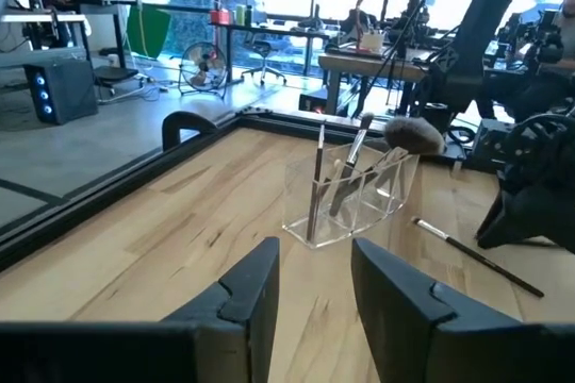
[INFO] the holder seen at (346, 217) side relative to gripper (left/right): Right
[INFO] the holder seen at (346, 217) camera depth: 15.8 in
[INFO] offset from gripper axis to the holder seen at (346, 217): 2.3 in to the right and 4.2 in down
